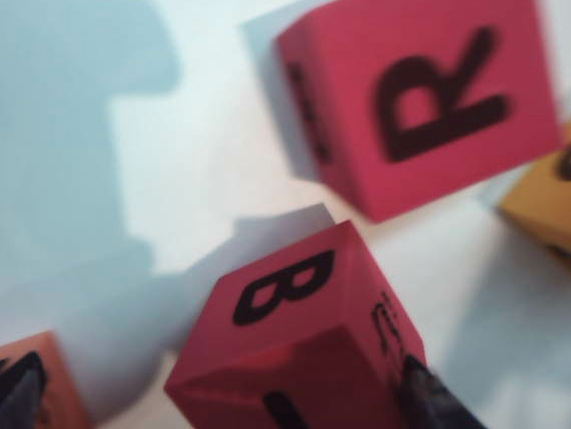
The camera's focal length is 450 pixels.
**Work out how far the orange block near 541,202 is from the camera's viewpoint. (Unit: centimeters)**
That's 14.6 centimeters.

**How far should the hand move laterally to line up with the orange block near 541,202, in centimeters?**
Just about 9.7 centimeters right.

